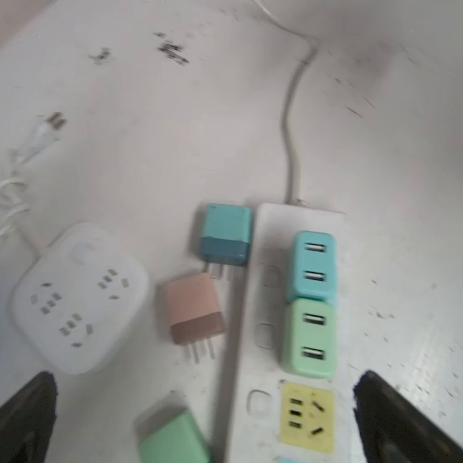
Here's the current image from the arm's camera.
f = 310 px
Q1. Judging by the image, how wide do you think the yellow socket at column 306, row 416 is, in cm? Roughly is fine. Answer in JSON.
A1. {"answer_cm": 3}

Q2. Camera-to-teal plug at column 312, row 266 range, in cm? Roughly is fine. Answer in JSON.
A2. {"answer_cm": 19}

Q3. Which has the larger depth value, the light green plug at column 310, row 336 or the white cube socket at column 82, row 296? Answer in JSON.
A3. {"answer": "white cube socket"}

